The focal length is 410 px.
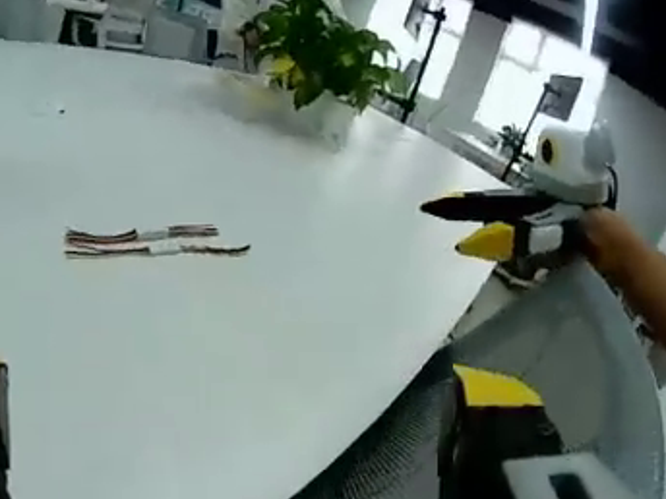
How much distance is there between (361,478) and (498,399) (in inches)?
7.78

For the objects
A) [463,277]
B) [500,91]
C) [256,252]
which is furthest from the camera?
[500,91]

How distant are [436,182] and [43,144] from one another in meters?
0.968

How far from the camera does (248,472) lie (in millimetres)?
215

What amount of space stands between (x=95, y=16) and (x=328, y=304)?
3198 mm

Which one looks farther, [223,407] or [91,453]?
[223,407]

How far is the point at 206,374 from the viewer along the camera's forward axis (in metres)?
0.262

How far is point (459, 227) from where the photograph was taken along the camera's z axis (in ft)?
2.776

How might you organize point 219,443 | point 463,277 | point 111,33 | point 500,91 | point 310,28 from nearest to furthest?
point 219,443, point 463,277, point 310,28, point 111,33, point 500,91

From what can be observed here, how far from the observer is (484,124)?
4.980 metres

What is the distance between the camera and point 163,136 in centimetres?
58.5

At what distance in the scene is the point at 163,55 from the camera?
2.785 metres

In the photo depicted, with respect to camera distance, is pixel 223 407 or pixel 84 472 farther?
pixel 223 407

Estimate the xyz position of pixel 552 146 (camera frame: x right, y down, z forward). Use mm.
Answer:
(216, -86, 343)

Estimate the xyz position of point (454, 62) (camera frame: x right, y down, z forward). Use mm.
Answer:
(1823, -2486, 5163)

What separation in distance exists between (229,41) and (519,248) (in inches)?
64.93

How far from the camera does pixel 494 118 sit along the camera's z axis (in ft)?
16.051

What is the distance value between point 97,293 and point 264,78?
2.915 feet

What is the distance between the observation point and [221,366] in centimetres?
27.5

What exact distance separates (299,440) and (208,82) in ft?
3.596

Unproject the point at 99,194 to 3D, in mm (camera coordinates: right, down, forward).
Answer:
(-241, -53, 373)

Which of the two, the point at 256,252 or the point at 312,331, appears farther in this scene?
the point at 256,252

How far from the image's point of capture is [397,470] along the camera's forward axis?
26.9 centimetres
